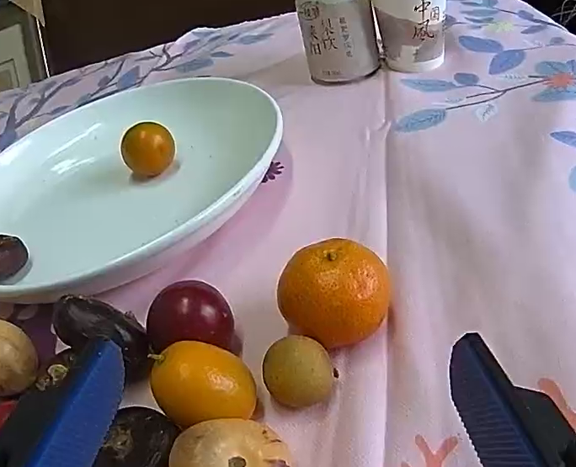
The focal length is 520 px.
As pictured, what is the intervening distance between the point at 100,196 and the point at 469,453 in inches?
11.51

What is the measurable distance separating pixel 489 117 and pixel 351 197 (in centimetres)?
11.7

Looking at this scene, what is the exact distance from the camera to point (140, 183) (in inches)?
13.98

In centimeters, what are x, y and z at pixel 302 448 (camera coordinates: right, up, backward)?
(0.5, -8.1, -18.3)

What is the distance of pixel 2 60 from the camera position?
1.134 m

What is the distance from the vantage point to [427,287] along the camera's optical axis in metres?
0.229

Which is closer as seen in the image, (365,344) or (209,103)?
(365,344)

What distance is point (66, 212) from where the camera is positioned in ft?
1.137

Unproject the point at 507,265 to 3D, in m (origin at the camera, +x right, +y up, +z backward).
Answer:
(0.099, -0.015, -0.220)

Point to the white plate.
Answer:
(202, 214)

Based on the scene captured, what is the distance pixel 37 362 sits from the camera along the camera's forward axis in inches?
9.15

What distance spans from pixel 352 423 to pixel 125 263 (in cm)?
12.7

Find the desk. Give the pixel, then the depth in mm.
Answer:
[539,239], 225 mm

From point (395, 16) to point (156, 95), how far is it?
21.3 cm

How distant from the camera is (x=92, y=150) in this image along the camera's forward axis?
413mm

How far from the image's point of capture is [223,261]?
0.280 meters

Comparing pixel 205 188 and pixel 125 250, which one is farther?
pixel 205 188

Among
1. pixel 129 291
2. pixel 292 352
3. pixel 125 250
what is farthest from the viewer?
pixel 125 250

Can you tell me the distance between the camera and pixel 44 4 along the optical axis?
3.658 ft
